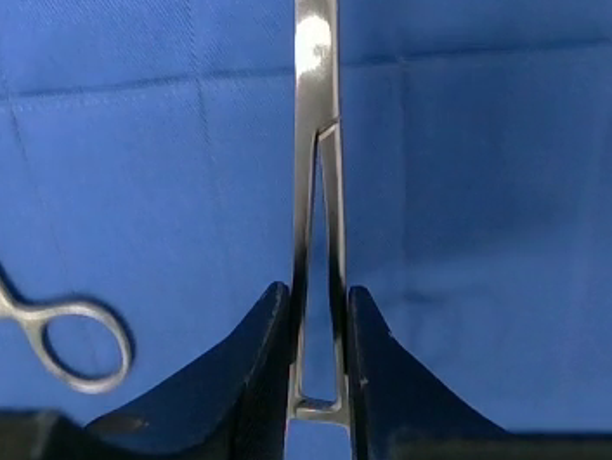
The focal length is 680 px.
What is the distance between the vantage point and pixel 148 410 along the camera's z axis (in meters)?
0.08

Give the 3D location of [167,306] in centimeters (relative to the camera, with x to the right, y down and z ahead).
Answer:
(-3.5, 1.9, 17.4)

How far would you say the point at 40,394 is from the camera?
188mm

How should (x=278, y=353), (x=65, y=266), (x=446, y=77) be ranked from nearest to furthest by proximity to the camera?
(x=278, y=353) → (x=446, y=77) → (x=65, y=266)

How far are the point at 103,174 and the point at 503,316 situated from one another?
10.7 cm

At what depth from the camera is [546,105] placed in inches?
5.80

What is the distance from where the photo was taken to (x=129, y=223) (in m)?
0.16

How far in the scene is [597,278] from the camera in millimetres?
174

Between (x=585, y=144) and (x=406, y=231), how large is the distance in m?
0.05

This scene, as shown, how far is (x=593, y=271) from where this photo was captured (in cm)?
17.2

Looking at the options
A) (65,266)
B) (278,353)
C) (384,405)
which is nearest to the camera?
(384,405)

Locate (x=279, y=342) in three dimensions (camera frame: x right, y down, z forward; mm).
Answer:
(-4, 18, 110)

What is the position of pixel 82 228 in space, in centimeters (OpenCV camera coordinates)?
(-5.2, 0.0, 16.1)

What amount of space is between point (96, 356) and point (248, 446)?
11.5 cm

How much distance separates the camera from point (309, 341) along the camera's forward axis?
15.5 centimetres

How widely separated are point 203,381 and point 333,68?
60 mm

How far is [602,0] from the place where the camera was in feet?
0.45

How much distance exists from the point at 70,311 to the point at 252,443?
0.342ft

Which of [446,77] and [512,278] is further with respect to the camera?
[512,278]

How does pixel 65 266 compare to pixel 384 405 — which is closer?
pixel 384 405

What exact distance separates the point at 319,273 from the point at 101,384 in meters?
0.07

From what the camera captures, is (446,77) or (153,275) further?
(153,275)

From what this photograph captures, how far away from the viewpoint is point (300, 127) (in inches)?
5.01
